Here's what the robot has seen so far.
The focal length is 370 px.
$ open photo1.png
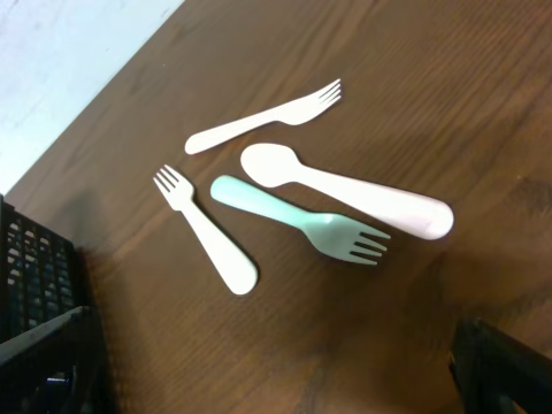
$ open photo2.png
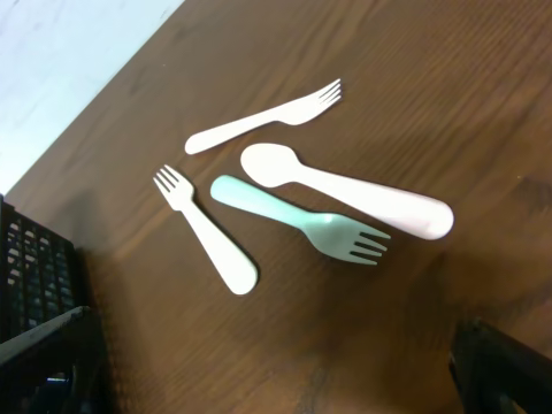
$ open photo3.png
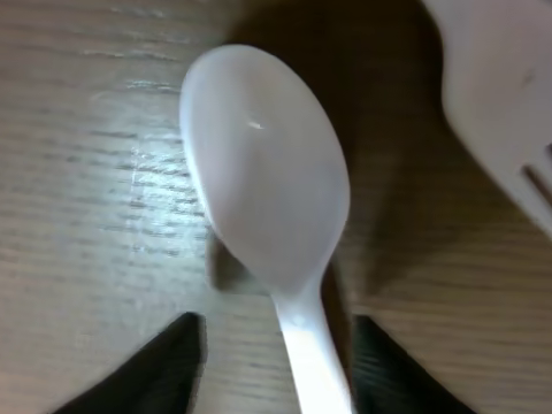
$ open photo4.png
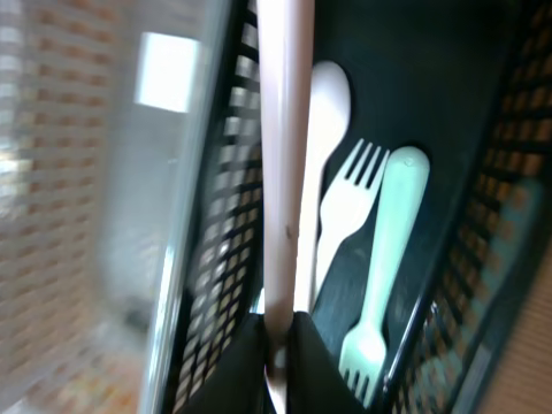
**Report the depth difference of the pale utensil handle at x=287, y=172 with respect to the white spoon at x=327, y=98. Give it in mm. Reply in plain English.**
Around -122 mm, I think.

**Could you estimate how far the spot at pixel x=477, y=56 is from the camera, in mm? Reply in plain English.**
The depth is 183 mm.

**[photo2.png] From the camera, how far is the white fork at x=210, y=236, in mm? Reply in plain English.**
The depth is 288 mm.

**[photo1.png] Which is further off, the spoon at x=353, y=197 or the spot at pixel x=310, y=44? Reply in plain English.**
Farther: the spot at pixel x=310, y=44

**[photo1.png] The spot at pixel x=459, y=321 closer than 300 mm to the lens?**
Yep

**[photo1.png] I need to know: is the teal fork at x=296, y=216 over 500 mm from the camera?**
Nope

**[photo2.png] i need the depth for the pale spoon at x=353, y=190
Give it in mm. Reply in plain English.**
Somewhere near 235 mm.

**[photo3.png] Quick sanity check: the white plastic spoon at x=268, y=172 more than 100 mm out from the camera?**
Nope

